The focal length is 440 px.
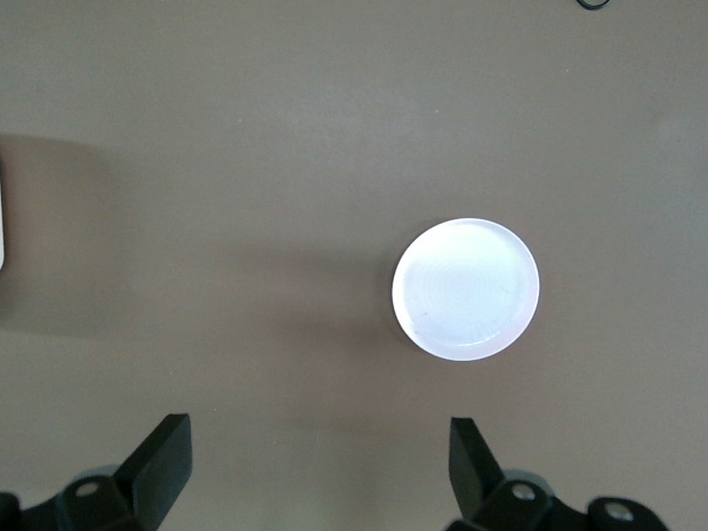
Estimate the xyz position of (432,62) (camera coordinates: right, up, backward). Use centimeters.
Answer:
(9.3, 24.2, -52.4)

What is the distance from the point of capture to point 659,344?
0.58 m

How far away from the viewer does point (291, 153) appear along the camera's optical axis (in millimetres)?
547

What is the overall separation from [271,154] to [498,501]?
503 millimetres

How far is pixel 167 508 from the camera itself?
0.423 ft

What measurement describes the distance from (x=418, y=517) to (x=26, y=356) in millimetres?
598

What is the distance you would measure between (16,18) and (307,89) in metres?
0.36

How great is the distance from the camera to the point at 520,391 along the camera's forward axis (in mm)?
598

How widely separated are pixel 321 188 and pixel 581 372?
424 millimetres

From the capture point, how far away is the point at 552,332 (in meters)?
0.58

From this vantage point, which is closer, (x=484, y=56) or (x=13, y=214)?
(x=484, y=56)

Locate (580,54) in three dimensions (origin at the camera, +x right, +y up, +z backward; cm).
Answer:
(26.8, 25.0, -51.9)

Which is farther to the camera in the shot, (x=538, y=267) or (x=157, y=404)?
(x=157, y=404)

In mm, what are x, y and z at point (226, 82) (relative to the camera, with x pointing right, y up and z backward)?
(-154, 221, -533)

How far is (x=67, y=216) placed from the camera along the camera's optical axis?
22.32 inches

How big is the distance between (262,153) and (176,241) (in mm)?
160

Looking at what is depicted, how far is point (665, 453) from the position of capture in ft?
2.00

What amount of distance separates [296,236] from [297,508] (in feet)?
1.30

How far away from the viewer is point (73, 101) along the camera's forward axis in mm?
540

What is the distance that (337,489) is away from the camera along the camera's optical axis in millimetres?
631

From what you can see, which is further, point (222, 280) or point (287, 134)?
point (222, 280)
